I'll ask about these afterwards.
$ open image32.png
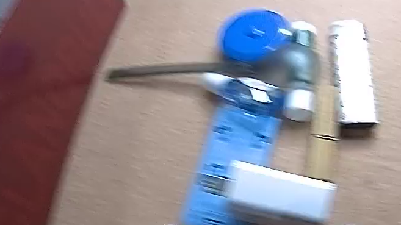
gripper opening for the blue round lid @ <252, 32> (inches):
2.0
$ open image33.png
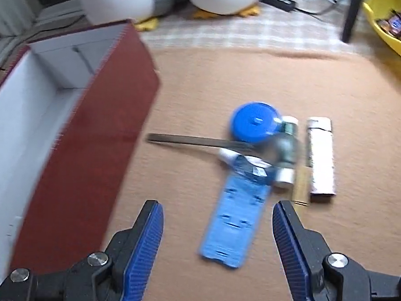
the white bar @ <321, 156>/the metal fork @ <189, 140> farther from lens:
metal fork
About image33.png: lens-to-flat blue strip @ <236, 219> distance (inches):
8.9
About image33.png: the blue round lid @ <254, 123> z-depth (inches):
10.6
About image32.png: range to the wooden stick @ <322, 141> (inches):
8.2
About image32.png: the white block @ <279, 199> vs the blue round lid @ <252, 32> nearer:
white block
